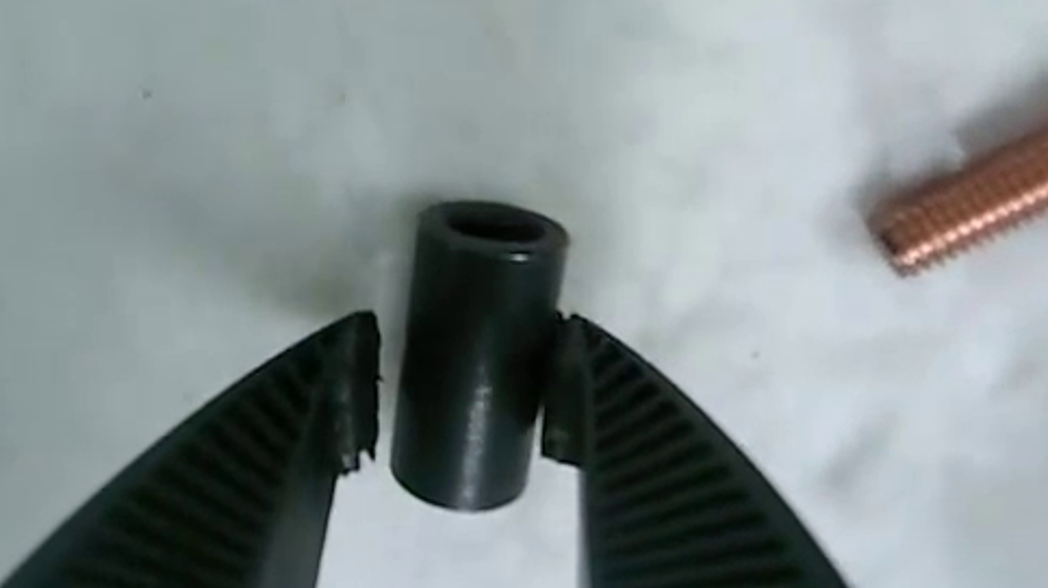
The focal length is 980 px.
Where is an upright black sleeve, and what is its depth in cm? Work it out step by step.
Pixel: (474, 352)
Endpoints: (459, 511), (497, 203)
Apparent size = sqrt((497 - 459)^2 + (511 - 203)^2) = 310 px
Physical size ≈ 4.0 cm
Depth = focal length * physical size / apparent size = 980 * 4.0 / 310 = 12.6 cm
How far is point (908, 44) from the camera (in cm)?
12.8
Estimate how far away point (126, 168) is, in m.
0.133
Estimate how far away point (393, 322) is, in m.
0.143
